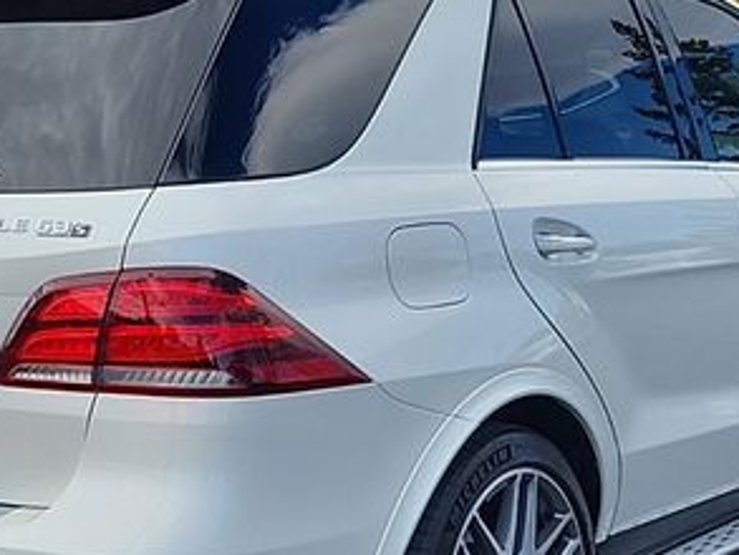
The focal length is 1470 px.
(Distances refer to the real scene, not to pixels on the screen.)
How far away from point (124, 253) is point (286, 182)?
347 mm

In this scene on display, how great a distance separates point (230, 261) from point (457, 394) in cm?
58

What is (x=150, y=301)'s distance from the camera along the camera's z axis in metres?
2.51

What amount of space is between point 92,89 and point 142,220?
1.11ft

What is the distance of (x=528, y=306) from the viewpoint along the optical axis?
312 cm

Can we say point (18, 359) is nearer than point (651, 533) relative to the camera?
Yes

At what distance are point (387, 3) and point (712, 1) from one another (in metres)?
1.62

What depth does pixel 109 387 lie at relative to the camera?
250 centimetres

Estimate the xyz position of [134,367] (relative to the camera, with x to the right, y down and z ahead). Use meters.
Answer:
(-0.40, 0.15, 2.49)

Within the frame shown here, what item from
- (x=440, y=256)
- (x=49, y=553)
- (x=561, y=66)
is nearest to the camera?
(x=49, y=553)

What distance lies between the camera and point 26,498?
2.55 metres

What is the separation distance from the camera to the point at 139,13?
2803 mm

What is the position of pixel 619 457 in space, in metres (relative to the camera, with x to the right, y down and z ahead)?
(0.58, 0.42, 3.48)

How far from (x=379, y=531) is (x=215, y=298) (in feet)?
1.77

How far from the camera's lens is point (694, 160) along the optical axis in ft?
13.0

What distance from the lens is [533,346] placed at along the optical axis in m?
3.11

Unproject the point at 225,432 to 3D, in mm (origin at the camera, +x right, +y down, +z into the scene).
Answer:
(-244, 263, 2475)

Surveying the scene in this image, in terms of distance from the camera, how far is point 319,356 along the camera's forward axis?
2.60m

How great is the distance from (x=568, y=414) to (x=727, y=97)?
4.63ft

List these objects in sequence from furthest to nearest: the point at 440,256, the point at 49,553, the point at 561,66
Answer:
1. the point at 561,66
2. the point at 440,256
3. the point at 49,553

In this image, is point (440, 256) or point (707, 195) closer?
point (440, 256)

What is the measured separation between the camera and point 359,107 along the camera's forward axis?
9.56 ft
